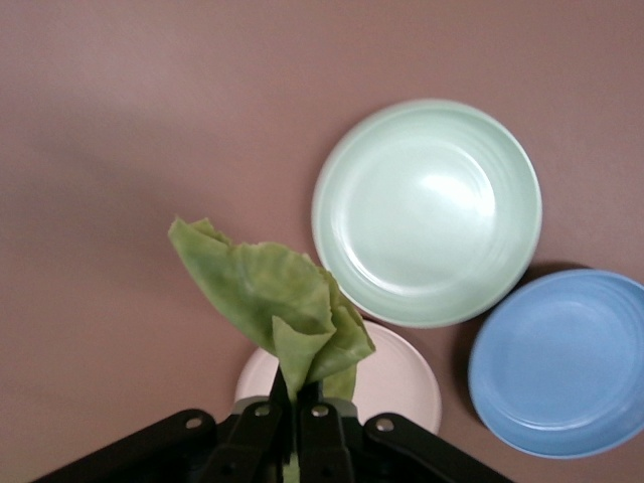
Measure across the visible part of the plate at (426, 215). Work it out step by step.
Actual size ≈ 20.3 cm
Opposite edges: (360, 123), (494, 302)
Apparent size = sqrt((494 - 360)^2 + (302 - 123)^2) = 224 px
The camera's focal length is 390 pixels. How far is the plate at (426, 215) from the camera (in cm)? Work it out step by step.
Depth = focal length * actual size / apparent size = 390 * 20.3 / 224 = 35.3 cm
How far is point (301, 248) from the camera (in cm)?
37.1
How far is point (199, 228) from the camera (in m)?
0.131
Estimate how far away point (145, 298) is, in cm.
38.3
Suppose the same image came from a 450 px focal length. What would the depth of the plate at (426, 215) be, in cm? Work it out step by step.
Depth = focal length * actual size / apparent size = 450 * 20.3 / 224 = 40.8 cm
